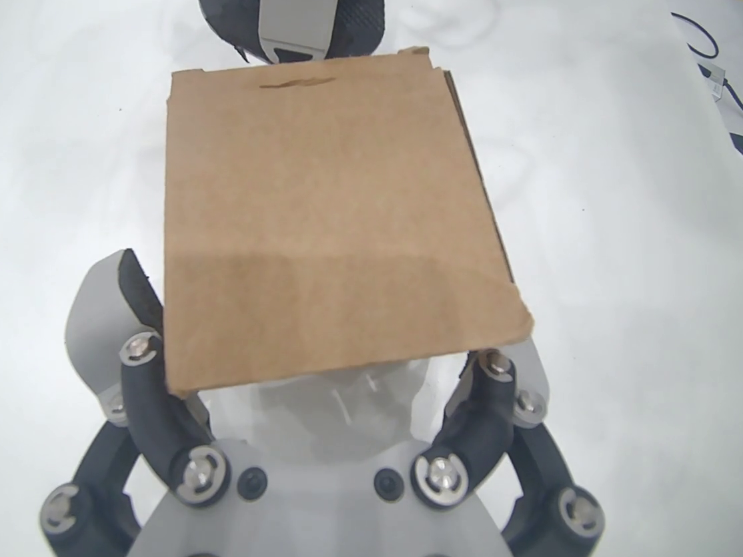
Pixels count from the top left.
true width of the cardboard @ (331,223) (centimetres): 8.0
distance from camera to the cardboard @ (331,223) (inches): 3.0
